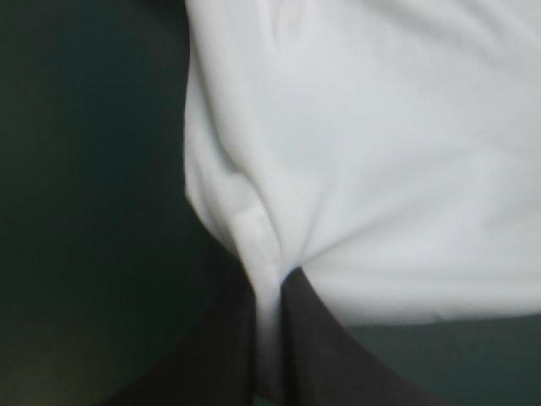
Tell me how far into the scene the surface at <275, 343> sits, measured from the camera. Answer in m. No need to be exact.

0.11

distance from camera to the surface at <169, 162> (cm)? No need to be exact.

27

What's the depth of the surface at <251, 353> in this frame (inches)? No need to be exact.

3

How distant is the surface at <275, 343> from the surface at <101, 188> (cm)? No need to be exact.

19

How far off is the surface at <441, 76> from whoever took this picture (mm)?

242

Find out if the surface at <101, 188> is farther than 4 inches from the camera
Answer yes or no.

yes

